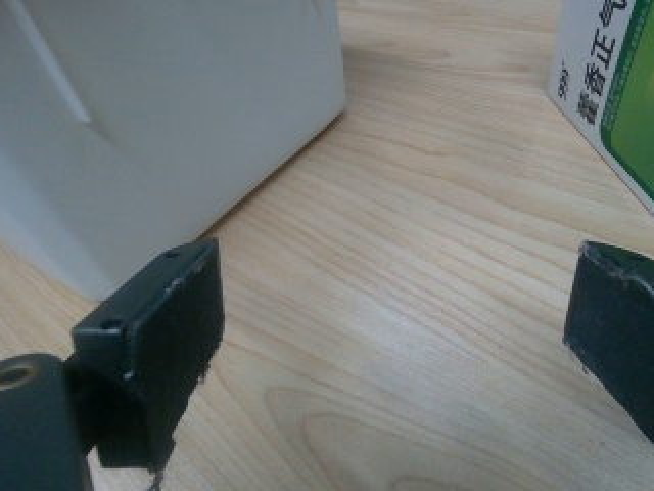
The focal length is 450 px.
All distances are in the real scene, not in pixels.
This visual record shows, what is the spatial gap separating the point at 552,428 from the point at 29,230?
15.5 centimetres

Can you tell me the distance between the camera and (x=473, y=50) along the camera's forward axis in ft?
0.89

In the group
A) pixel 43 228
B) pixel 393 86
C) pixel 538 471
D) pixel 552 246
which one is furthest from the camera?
pixel 393 86

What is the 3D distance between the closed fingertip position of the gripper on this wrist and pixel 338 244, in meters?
0.06

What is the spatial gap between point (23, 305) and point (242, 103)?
115mm

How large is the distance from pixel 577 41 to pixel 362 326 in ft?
0.51

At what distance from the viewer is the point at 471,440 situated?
116mm

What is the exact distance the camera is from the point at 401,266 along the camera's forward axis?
0.525ft

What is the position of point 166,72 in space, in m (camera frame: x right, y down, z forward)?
(-0.050, -0.054, 0.141)

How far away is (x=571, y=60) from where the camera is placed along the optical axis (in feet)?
0.63

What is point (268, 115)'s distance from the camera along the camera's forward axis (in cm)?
18.6

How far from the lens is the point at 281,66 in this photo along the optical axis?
18.1 centimetres

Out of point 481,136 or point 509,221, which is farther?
point 481,136

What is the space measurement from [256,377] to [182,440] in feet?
0.09

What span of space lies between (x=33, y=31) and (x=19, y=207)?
46 mm

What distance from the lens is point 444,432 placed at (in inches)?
4.65

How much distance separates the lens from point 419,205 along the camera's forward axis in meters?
0.18

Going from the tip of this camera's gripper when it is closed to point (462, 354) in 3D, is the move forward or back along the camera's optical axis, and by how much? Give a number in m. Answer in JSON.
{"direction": "forward", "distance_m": 0.021}

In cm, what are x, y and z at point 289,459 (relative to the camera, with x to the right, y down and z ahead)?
(-1.0, 5.8, 12.0)

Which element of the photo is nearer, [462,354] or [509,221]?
[462,354]

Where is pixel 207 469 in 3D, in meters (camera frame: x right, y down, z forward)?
(-0.032, 0.061, 0.122)

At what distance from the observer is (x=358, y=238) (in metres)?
0.17

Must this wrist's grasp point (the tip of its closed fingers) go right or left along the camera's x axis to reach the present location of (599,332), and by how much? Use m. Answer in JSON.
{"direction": "right", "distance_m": 0.037}

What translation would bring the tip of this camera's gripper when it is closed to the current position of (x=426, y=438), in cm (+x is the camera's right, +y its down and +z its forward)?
(1.2, 4.5, 0.6)

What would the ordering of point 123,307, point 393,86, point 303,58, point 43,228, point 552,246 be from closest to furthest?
point 123,307 < point 43,228 < point 552,246 < point 303,58 < point 393,86

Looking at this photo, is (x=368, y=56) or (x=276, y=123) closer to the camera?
(x=276, y=123)

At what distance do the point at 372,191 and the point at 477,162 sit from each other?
4.9 centimetres
